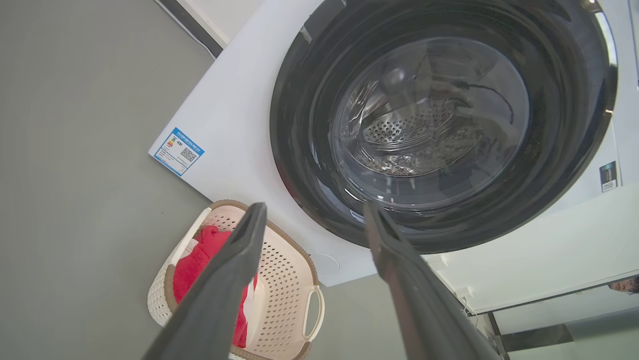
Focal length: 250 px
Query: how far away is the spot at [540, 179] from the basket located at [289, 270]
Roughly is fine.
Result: 0.49 m
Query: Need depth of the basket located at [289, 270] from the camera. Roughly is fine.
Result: 0.54 m
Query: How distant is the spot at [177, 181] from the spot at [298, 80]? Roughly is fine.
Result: 0.37 m
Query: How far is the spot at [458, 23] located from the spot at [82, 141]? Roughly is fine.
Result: 0.63 m
